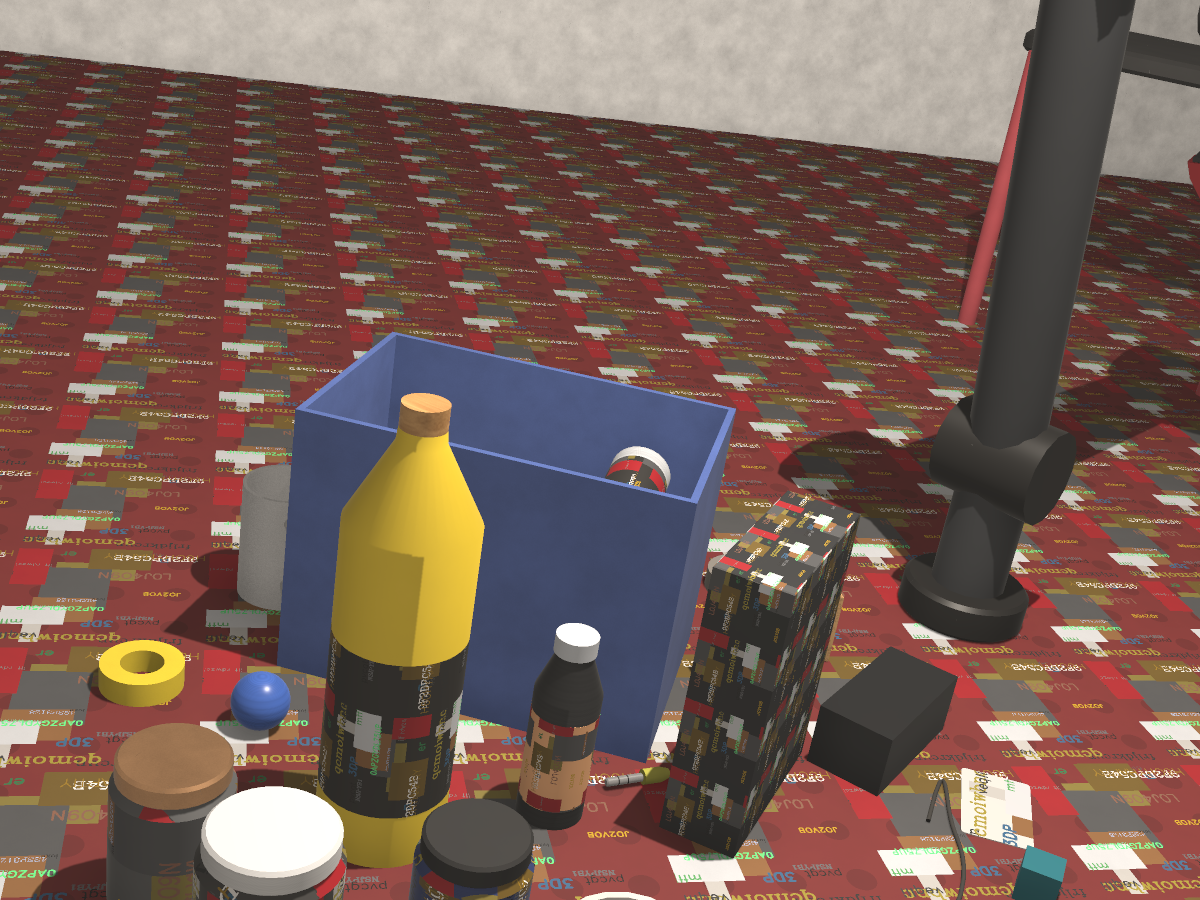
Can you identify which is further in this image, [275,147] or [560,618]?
[275,147]

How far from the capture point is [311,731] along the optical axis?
105.4cm

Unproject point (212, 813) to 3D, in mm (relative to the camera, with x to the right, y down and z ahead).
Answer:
(-198, 186, 731)

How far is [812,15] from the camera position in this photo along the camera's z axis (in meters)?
3.494

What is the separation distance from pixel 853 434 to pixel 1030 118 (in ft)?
2.260

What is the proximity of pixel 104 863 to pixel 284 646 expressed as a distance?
25.2 cm

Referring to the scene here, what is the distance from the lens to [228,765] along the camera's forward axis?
2.744 feet

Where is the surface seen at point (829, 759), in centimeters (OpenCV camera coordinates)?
(17.7, 23.9, 110.3)

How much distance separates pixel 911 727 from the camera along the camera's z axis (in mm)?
1099

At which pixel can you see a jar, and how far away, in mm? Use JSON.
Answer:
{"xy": [270, 848], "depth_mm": 714}

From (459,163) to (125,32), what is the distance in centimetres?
93.6

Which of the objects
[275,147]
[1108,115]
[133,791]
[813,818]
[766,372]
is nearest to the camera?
[133,791]

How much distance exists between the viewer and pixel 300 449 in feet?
3.443

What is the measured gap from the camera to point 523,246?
7.658 ft

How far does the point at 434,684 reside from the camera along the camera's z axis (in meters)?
0.885

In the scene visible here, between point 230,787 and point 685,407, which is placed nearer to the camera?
point 230,787

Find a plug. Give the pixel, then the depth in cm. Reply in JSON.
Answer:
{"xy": [641, 777], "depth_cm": 105.1}

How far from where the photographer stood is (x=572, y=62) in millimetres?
3417

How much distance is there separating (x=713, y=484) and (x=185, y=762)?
18.12 inches
